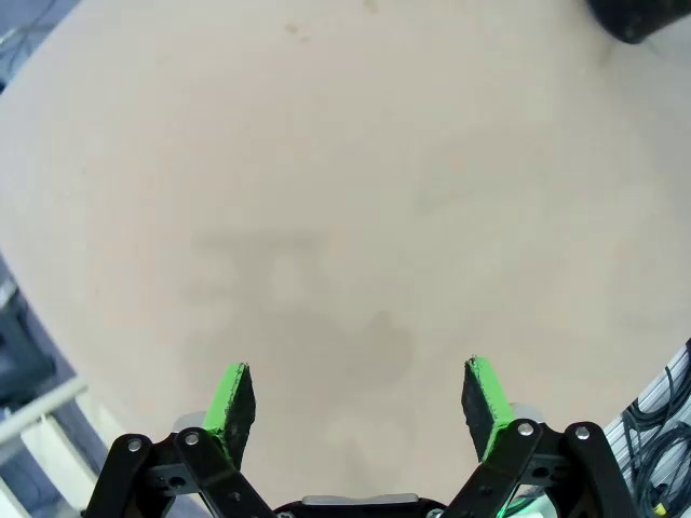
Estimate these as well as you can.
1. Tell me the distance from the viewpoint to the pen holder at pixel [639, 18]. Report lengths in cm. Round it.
19
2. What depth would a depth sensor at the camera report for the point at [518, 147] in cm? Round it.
25
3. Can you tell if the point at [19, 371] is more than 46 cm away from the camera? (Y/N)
Y
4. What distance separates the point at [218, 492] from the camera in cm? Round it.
7
